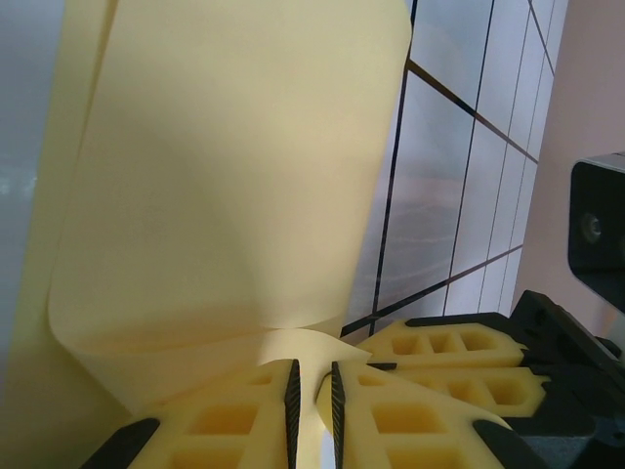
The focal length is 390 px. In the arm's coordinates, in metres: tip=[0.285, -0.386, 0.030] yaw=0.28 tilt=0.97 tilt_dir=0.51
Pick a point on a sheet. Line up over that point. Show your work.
Sheet: at (226, 176)
Spot straight below the gripper: (265, 355)
Gap right in the image ≈ -0.009 m
Gap up in the image ≈ 0.048 m
Image right, in the arm's axes = (cos(yaw), sin(yaw)) = (cos(0.28), sin(0.28)) = (0.961, 0.276)
Image up, in the arm's axes = (-sin(yaw), cos(yaw)) = (-0.276, 0.961)
Move = gap right × image right + gap up × image up = -0.009 × (0.961, 0.276) + 0.048 × (-0.276, 0.961) = (-0.022, 0.044) m
New position = tip + move = (0.285, -0.386) + (-0.022, 0.044) = (0.263, -0.342) m
Distance to move = √((-0.022)² + 0.044²) = 0.049 m
Lined up before moving (within 0.02 m)? 0.049 ≥ 0.02, so no
